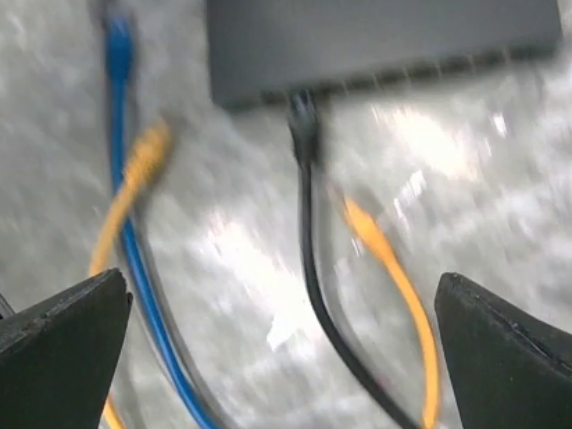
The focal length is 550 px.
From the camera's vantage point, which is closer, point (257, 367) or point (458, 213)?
point (458, 213)

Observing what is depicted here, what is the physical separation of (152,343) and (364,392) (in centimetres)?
11.6

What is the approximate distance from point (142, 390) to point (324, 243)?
0.13m

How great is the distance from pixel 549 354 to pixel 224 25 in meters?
0.23

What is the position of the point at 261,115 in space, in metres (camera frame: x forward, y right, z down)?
(0.284, -0.013, -0.051)

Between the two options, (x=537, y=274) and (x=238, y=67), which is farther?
(x=238, y=67)

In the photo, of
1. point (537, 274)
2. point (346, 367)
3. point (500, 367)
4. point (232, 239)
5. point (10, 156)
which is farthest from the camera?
point (10, 156)

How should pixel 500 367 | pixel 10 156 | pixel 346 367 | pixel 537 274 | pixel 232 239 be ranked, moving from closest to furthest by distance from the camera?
1. pixel 500 367
2. pixel 537 274
3. pixel 346 367
4. pixel 232 239
5. pixel 10 156

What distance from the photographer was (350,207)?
0.25m

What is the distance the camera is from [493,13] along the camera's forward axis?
0.747ft

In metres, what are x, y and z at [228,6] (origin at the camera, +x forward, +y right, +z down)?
(0.268, -0.028, -0.102)

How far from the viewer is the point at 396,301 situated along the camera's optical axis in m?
0.25

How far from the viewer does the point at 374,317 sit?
0.841 ft

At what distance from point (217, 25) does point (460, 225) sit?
5.96 inches

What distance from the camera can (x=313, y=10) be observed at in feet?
0.83

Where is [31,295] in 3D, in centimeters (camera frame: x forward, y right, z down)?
(32.1, -14.9, 4.7)

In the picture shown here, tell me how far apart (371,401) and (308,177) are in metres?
0.11

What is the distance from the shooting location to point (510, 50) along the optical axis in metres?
0.23

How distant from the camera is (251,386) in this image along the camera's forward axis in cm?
27.2

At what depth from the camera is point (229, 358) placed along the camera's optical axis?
278 mm

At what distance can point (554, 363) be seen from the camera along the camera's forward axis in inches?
3.32

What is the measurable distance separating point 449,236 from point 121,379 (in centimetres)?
18.8
